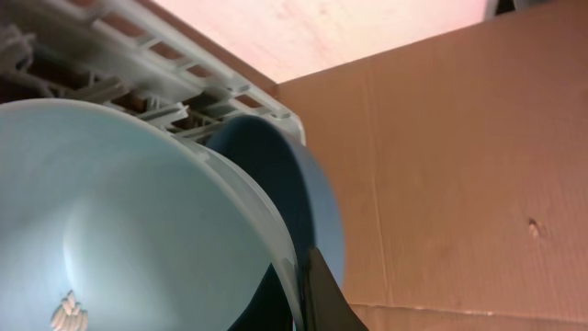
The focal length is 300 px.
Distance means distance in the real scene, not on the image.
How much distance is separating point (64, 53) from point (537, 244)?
54.4 centimetres

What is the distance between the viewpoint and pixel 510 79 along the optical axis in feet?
1.326

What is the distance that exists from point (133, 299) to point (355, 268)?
1.335 ft

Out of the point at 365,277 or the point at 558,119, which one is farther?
the point at 365,277

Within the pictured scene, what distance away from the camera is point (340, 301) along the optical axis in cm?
6.3

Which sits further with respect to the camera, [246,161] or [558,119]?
[558,119]

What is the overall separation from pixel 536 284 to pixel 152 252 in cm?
46.1

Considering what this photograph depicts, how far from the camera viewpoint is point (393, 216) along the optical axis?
46.5cm

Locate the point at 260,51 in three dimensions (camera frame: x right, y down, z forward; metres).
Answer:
(-0.048, -0.175, 0.461)

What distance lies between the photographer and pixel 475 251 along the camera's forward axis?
0.410 meters

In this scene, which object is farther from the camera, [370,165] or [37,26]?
[370,165]

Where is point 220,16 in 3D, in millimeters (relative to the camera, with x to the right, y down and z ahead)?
(-89, -187, 375)

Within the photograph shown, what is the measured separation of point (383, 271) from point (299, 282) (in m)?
0.438

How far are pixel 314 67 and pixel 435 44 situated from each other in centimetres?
19.3

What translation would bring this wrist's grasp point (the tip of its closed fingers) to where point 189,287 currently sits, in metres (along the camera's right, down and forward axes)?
(-0.046, 0.021, 0.040)

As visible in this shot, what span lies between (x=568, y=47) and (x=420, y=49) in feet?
0.581

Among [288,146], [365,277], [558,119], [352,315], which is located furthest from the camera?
[365,277]

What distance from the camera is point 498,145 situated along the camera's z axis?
40.6 cm

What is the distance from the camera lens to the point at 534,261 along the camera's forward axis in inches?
14.92

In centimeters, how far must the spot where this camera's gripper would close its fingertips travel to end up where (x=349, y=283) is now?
43.7

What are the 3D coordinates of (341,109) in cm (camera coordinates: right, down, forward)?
(8.7, -9.4, 51.9)

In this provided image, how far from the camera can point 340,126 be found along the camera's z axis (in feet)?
1.700

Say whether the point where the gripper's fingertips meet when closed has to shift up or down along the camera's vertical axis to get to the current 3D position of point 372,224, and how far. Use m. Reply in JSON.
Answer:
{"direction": "down", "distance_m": 0.063}

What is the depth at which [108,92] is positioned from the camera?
203 mm

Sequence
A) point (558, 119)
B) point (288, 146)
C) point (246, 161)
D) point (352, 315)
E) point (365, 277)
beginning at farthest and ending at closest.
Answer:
point (365, 277), point (558, 119), point (246, 161), point (288, 146), point (352, 315)

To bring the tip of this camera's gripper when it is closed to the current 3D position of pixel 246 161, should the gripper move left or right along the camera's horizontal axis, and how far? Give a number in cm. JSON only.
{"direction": "left", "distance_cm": 3.7}

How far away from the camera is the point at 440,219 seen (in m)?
0.434
